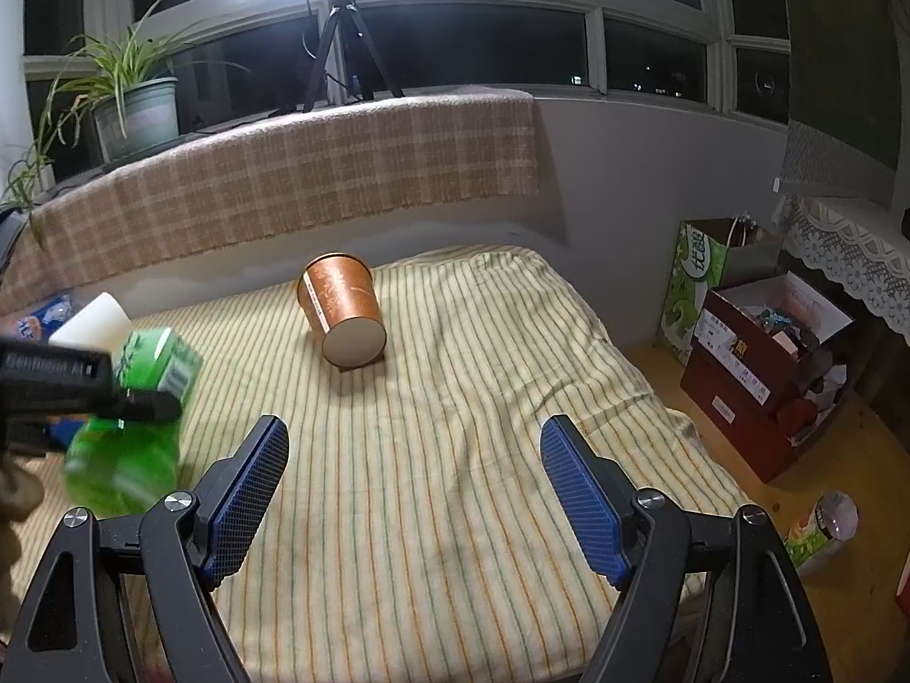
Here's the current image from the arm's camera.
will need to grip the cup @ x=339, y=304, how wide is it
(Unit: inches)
2.2 inches
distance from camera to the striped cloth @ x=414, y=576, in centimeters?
16.3 centimeters
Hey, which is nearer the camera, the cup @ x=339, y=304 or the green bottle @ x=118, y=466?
the green bottle
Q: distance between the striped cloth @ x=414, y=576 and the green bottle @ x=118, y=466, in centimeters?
15.2 centimeters
